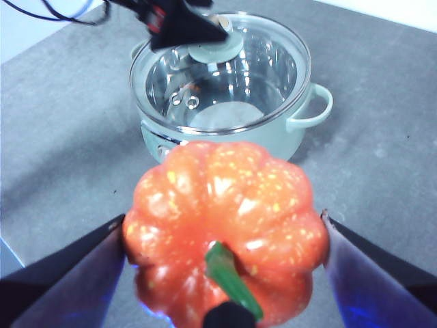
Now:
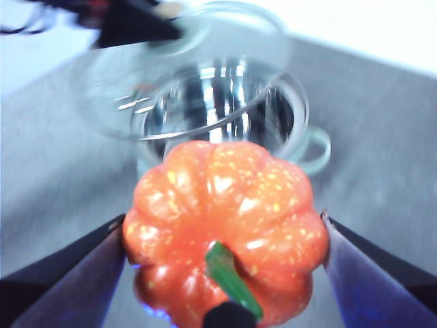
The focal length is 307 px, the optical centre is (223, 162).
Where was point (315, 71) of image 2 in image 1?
[318, 29]
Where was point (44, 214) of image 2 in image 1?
[52, 174]
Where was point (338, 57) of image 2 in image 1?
[342, 15]
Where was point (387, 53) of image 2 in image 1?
[392, 10]
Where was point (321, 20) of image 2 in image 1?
out of view
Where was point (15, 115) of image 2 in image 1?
[16, 79]
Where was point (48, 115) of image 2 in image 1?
[49, 79]
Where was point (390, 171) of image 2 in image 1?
[391, 128]
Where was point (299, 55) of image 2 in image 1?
[302, 13]
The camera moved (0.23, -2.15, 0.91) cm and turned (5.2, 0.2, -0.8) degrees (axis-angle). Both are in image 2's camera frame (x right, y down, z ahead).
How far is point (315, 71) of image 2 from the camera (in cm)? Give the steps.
Same point in image 1: (318, 29)
Lens distortion: small
Without the rotation = (318, 29) rotated by (-5.2, -0.2, 0.8) degrees = (315, 62)
Shift in y = 62 − 71 = -9 px, too small to triangulate
Depth by eye ≈ 67.8 cm
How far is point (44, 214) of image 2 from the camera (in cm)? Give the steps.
Same point in image 1: (52, 174)
Lens distortion: small
Without the rotation = (52, 174) rotated by (-5.2, -0.2, 0.8) degrees = (49, 200)
Shift in y = 200 − 214 = -14 px
Pixels from centre = 200 − 162 = 38 px
Depth = (focal length × move down − pixels from centre × move ahead) / shift = (307 × (-2.15) − 38 × 0.91) / (-14) = (-660.05 − 34.58) / (-14) = -694.63 / (-14) = 49.6 cm
